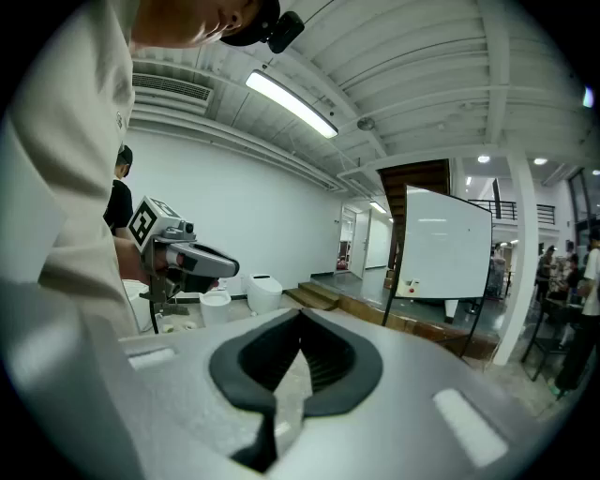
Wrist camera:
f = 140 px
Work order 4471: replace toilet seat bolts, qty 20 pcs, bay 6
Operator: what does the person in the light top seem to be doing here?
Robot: working with hand-held grippers
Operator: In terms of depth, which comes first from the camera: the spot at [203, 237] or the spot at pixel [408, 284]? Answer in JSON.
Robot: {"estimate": "spot at pixel [408, 284]"}
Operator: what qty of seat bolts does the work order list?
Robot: The work order lists 20 pcs.
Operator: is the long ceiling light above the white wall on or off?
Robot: on
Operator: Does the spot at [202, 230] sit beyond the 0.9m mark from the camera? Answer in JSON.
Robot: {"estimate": true}
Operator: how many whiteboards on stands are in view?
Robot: There is one whiteboard on a stand.
